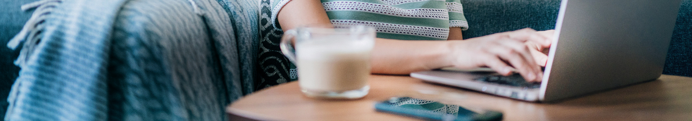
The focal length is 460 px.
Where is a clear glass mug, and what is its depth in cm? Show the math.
Location: (331, 59)
Endpoints: (280, 44), (370, 71)
Size in pixels = √((370 - 280)² + (71 - 44)²) = 94 px
True size ≈ 11.5 cm
Depth = focal length · true size / size in pixels = 460 · 11.5 / 94 = 56.3 cm
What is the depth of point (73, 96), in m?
0.610
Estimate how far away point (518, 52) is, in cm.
66.7
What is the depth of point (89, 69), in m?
0.604
